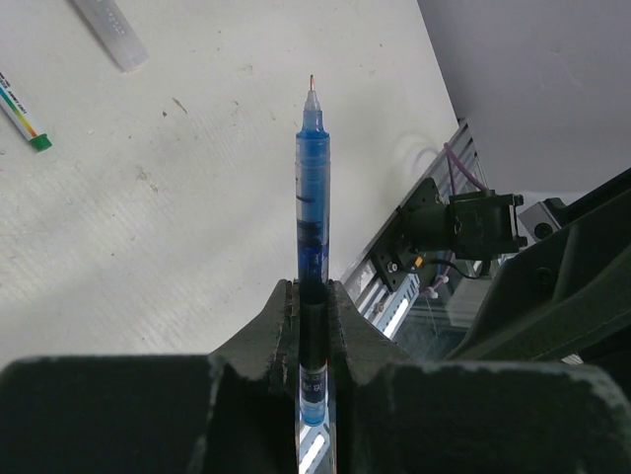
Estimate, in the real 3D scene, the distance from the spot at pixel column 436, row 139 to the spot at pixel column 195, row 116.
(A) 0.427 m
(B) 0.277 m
A
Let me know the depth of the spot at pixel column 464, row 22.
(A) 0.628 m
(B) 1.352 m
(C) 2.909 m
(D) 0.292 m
A
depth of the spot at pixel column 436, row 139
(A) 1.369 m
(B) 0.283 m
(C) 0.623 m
C
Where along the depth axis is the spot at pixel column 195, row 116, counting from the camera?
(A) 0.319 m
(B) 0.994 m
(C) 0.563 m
A
